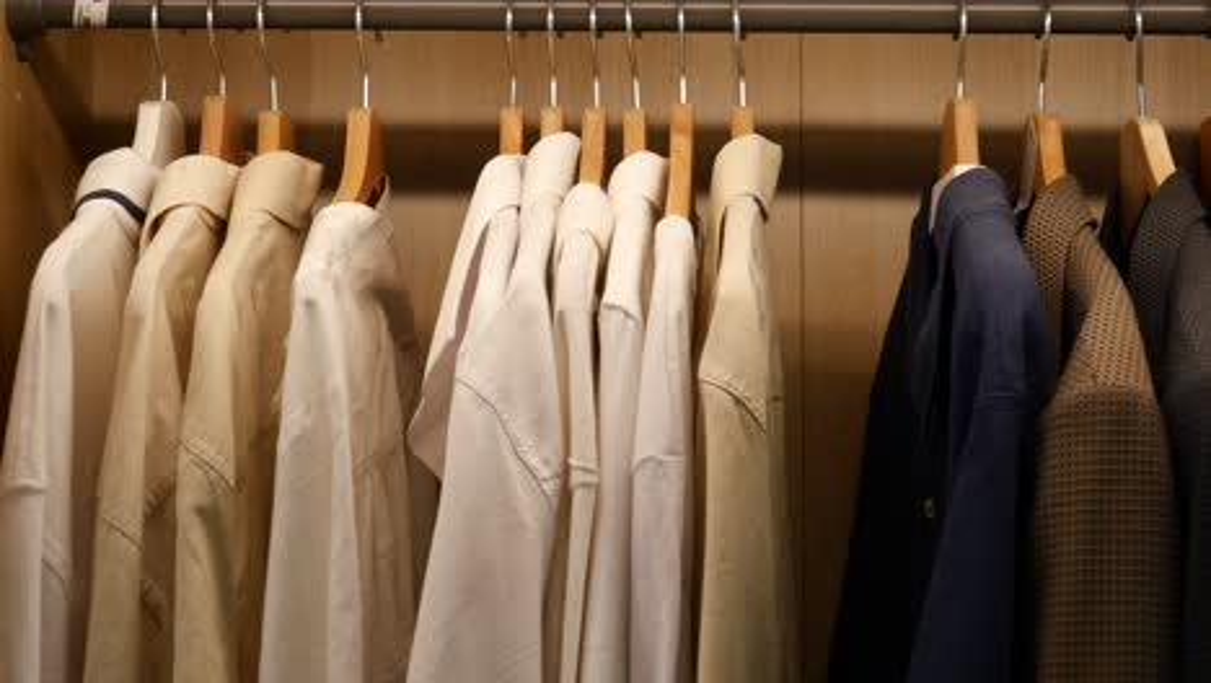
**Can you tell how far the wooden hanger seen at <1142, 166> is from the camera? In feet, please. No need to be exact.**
around 7 feet

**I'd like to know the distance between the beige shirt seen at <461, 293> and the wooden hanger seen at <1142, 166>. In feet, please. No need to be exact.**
around 2 feet

